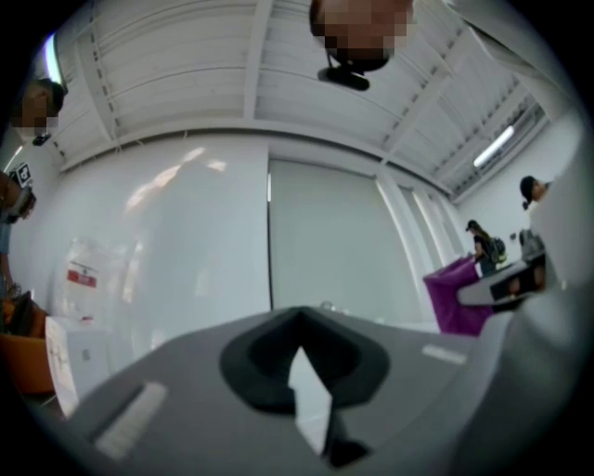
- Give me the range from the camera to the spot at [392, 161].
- About 1.77 m.
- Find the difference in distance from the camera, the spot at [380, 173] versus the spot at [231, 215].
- About 0.93 m.
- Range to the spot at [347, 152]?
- About 1.63 m.
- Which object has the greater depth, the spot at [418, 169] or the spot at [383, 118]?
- The spot at [418, 169].
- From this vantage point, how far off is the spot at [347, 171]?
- About 1.75 m.
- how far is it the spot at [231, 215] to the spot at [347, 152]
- About 1.66 m.
